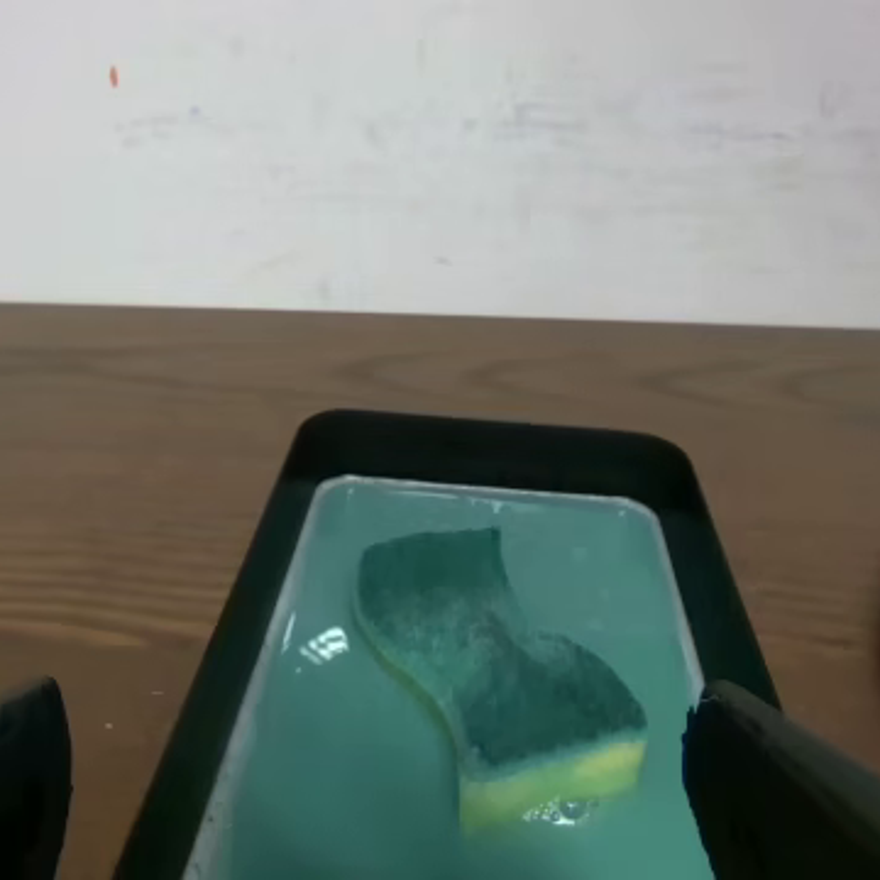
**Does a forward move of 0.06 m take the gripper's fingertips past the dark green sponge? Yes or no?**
No

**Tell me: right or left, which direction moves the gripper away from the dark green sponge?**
Left

